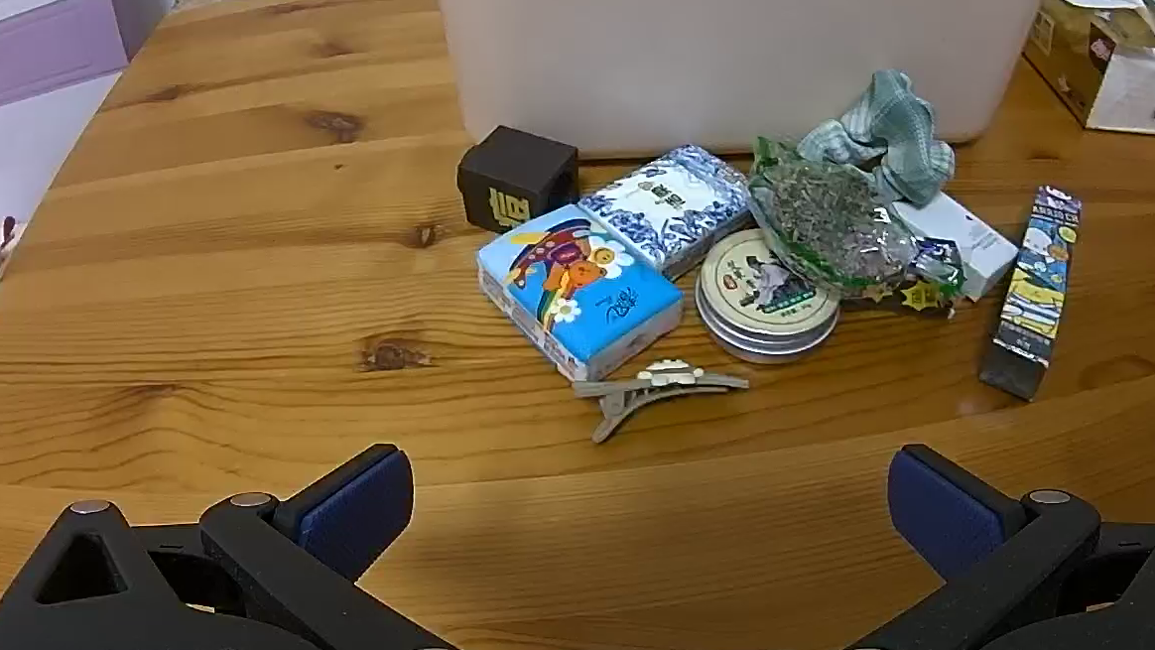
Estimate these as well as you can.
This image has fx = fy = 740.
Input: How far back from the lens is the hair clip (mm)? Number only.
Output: 244
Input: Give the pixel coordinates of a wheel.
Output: Not in the image.
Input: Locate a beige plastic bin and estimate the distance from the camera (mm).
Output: (x=734, y=33), 284 mm
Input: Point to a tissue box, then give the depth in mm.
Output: (x=1116, y=63), 359 mm
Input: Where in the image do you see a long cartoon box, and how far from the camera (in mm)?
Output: (x=1037, y=291), 267 mm
